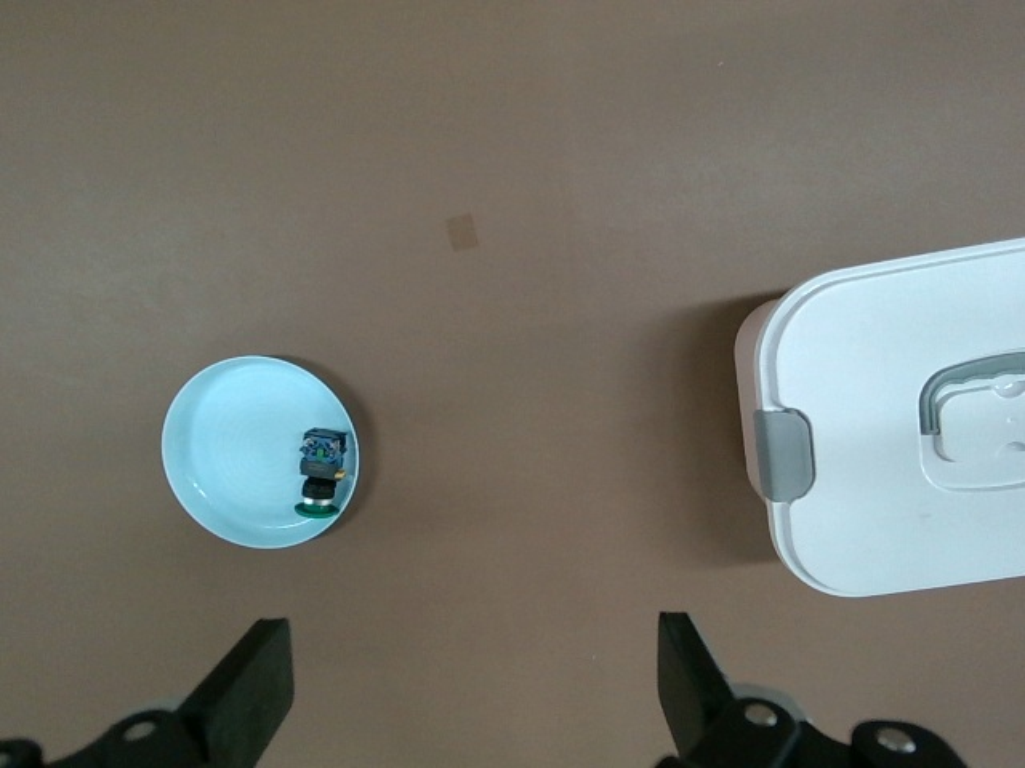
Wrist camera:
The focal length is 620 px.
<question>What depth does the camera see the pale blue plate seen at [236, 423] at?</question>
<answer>585 mm.</answer>
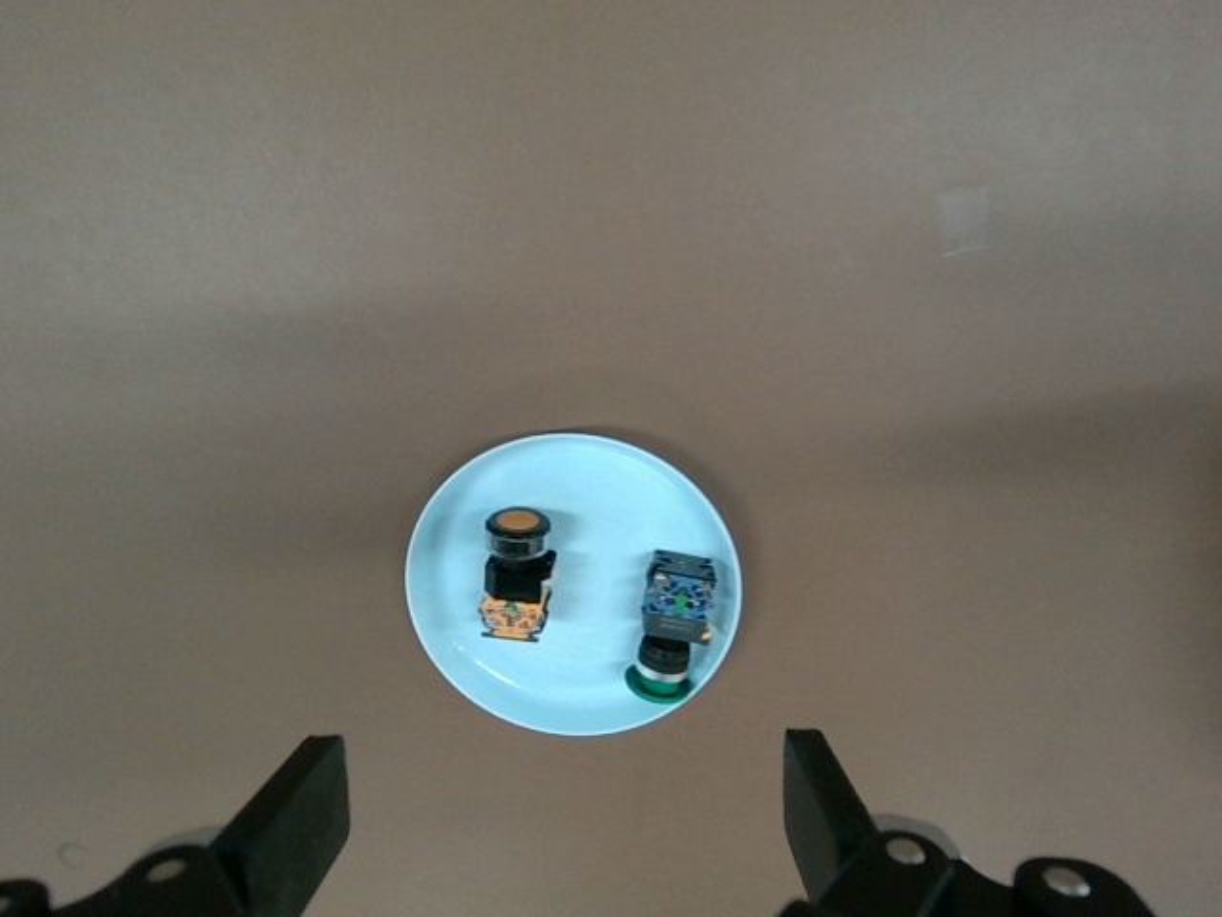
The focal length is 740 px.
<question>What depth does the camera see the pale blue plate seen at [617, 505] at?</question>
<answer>407 mm.</answer>
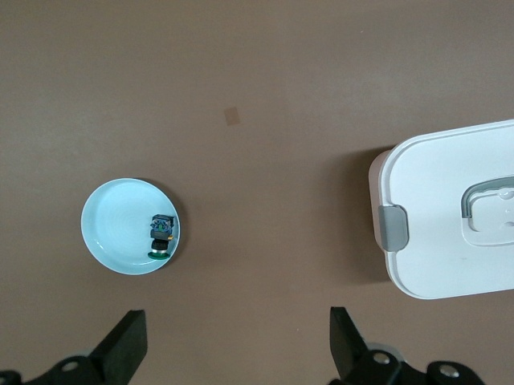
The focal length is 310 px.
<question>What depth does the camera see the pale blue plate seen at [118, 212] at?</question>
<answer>585 mm.</answer>
